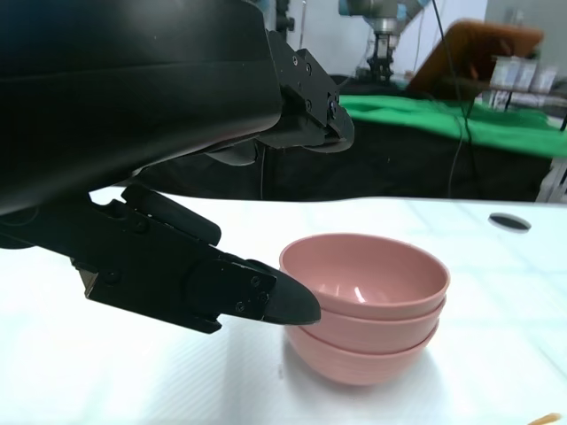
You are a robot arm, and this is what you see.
Which is at less depth: point (x=528, y=93) or point (x=66, y=405)?
Answer:
point (x=66, y=405)
Give me the depth of point (x=252, y=397). [m]
Answer:
0.236
If I'm looking through this camera, how far away is point (x=477, y=386) in m?
Answer:
0.261
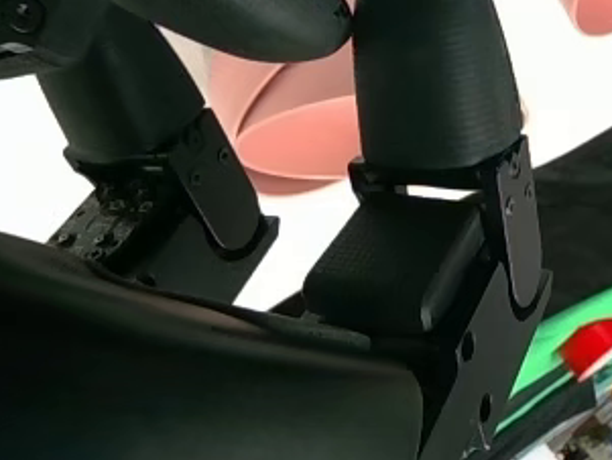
Which is at less depth: point (x=322, y=121) or point (x=543, y=157)?
Answer:
point (x=322, y=121)
Give me the depth of point (x=592, y=257). [m]
Answer:
0.926
If I'm looking through this camera, how far away is point (x=17, y=159) in m?
Answer:
0.337
